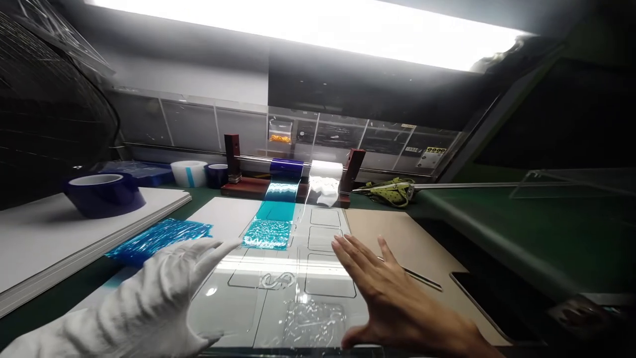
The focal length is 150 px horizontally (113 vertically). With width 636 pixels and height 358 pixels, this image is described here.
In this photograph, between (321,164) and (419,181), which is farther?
(419,181)

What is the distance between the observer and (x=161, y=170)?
69.0 centimetres

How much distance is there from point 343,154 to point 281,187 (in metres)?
0.42

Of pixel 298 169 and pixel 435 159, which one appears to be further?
pixel 435 159

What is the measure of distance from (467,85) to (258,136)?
1271 millimetres

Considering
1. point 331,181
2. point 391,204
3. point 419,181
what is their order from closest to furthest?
point 331,181 → point 391,204 → point 419,181

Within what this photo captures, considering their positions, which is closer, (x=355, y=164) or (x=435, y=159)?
(x=355, y=164)

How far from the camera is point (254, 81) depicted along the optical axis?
0.61 meters

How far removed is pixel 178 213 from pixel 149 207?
9.1 centimetres

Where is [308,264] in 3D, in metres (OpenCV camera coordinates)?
(-0.017, 0.296, 0.399)

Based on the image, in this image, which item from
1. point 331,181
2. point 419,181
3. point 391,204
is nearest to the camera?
point 331,181

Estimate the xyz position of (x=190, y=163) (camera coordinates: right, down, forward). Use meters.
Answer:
(-0.570, -0.093, 0.703)

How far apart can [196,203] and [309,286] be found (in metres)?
0.56

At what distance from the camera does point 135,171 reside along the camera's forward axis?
0.66 m

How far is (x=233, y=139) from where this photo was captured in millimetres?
606

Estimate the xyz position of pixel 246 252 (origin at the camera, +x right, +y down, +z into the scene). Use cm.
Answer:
(-18.6, 26.3, 41.3)

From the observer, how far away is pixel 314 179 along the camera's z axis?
642 millimetres

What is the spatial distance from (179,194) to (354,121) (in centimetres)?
81.0

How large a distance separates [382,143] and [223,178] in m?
0.77

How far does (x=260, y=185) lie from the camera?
69.7 centimetres

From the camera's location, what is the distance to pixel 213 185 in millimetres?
716

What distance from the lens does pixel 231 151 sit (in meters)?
0.62

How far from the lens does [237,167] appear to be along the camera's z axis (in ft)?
2.22
